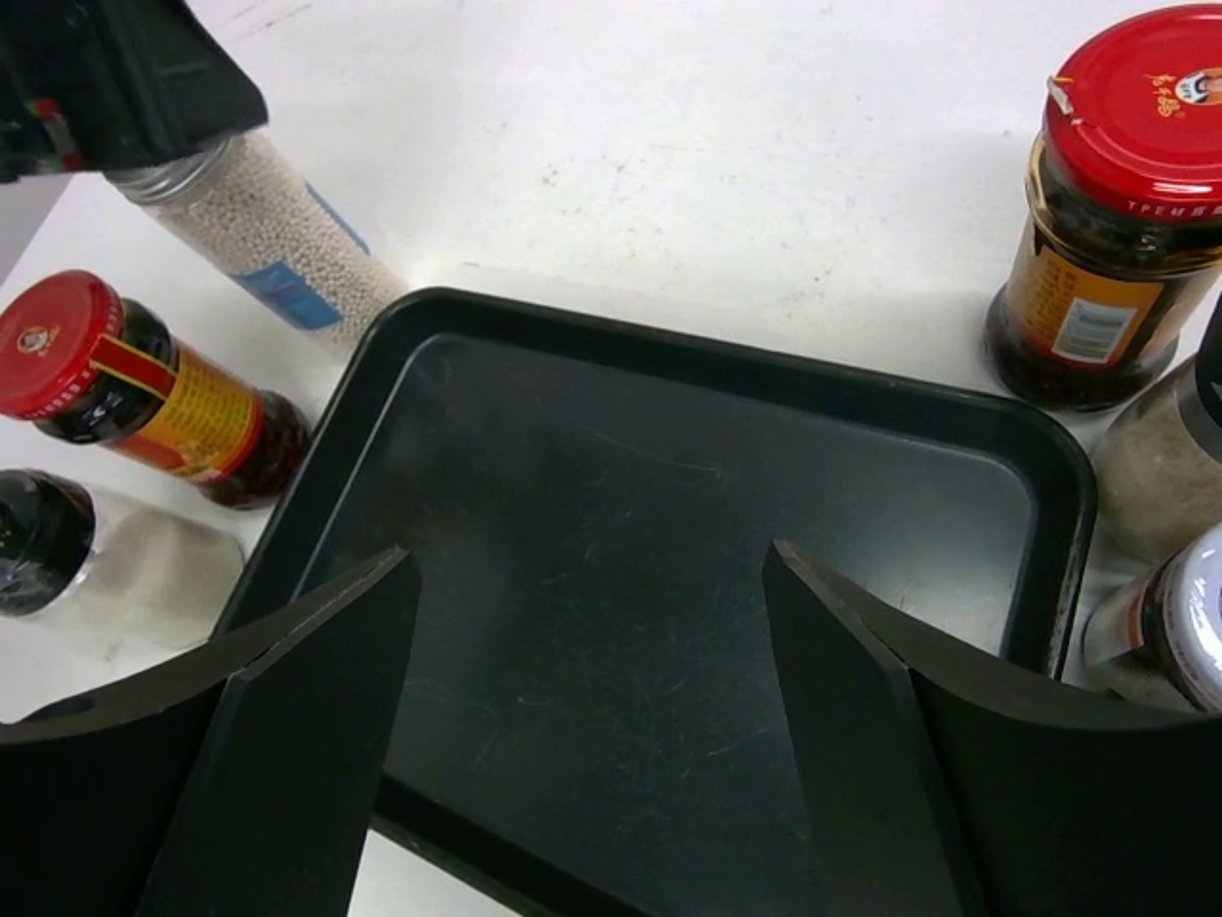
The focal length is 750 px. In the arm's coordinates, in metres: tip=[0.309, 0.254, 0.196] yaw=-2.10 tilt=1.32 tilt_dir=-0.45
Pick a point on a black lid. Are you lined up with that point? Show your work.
Black lid: pixel (44, 511)
Spot straight below the gripper: (735, 690)
Error right in the picture ≈ -0.255 m
Error up in the picture ≈ 0.068 m
Picture right, in the arm's axes = (cos(yaw), sin(yaw)) = (cos(-2.10), sin(-2.10)) = (-0.505, -0.863)
Picture up, in the arm's axes = (-sin(yaw), cos(yaw)) = (0.863, -0.505)
Move = error right * picture right + error up * picture up = -0.255 * (-0.505, -0.863) + 0.068 * (0.863, -0.505) = (0.187, 0.186) m
New position = tip + move = (0.309, 0.254) + (0.187, 0.186) = (0.496, 0.440) m
Distance to move = sqrt(0.187^2 + 0.186^2) = 0.264 m
Lined up (within 0.02 m)? 0.264 >= 0.02, so no
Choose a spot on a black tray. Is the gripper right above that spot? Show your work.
Black tray: pixel (587, 478)
Spot straight below the gripper: (735, 690)
Error right in the picture ≈ -0.062 m
Error up in the picture ≈ 0.099 m
Picture right, in the arm's axes = (cos(yaw), sin(yaw)) = (cos(-2.10), sin(-2.10)) = (-0.505, -0.863)
Picture up, in the arm's axes = (-sin(yaw), cos(yaw)) = (0.863, -0.505)
Move = error right * picture right + error up * picture up = -0.062 * (-0.505, -0.863) + 0.099 * (0.863, -0.505) = (0.117, 0.004) m
New position = tip + move = (0.309, 0.254) + (0.117, 0.004) = (0.426, 0.258) m
Distance to move = sqrt(0.117^2 + 0.004^2) = 0.117 m
Lined up (within 0.02 m)? 0.117 >= 0.02, so no
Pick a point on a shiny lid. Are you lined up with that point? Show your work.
Shiny lid: pixel (1135, 100)
Spot straight below the gripper: (735, 690)
Error right in the picture ≈ 0.139 m
Error up in the picture ≈ 0.122 m
Picture right, in the arm's axes = (cos(yaw), sin(yaw)) = (cos(-2.10), sin(-2.10)) = (-0.505, -0.863)
Picture up, in the arm's axes = (-sin(yaw), cos(yaw)) = (0.863, -0.505)
Move = error right * picture right + error up * picture up = 0.139 * (-0.505, -0.863) + 0.122 * (0.863, -0.505) = (0.035, -0.182) m
New position = tip + move = (0.309, 0.254) + (0.035, -0.182) = (0.344, 0.072) m
Distance to move = sqrt(0.035^2 + (-0.182)^2) = 0.185 m
Lined up (within 0.02 m)? 0.185 >= 0.02, so no
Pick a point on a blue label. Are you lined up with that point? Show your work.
Blue label: pixel (277, 285)
Spot straight below the gripper: (735, 690)
Error right in the picture ≈ -0.187 m
Error up in the picture ≈ 0.184 m
Picture right, in the arm's axes = (cos(yaw), sin(yaw)) = (cos(-2.10), sin(-2.10)) = (-0.505, -0.863)
Picture up, in the arm's axes = (-sin(yaw), cos(yaw)) = (0.863, -0.505)
Move = error right * picture right + error up * picture up = -0.187 * (-0.505, -0.863) + 0.184 * (0.863, -0.505) = (0.253, 0.068) m
New position = tip + move = (0.309, 0.254) + (0.253, 0.068) = (0.562, 0.322) m
Distance to move = sqrt(0.253^2 + 0.068^2) = 0.262 m
Lined up (within 0.02 m)? 0.262 >= 0.02, so no
